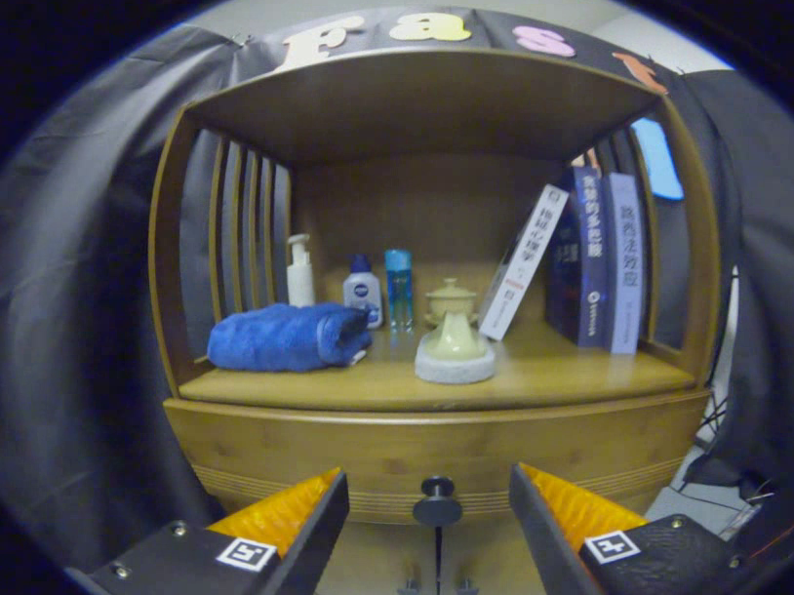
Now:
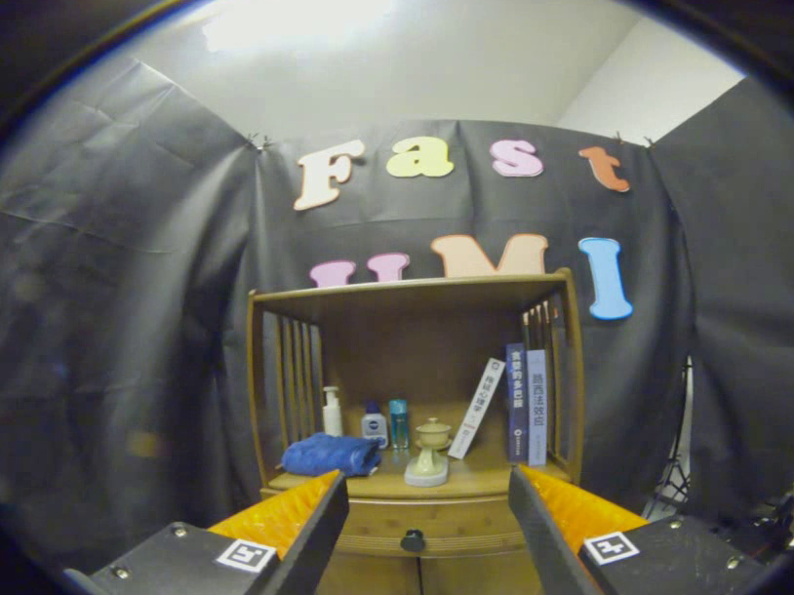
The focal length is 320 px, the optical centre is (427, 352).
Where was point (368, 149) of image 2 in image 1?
[367, 23]
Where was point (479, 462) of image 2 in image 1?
[528, 348]
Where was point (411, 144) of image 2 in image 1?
[419, 18]
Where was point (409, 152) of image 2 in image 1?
[417, 23]
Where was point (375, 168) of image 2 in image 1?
[375, 35]
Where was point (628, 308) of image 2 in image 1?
[681, 193]
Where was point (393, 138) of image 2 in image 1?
[398, 15]
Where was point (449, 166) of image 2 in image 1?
[465, 33]
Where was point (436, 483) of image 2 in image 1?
[476, 376]
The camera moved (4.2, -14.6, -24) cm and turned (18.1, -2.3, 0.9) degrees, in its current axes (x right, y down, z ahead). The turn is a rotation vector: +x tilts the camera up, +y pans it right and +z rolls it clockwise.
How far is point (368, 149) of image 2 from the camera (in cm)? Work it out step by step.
In image 1: (367, 23)
Lens distortion: too large to triangulate
Estimated depth ≈ 99.8 cm
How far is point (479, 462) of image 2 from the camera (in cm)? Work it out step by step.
In image 1: (528, 348)
Lens distortion: too large to triangulate
Estimated depth ≈ 60.3 cm
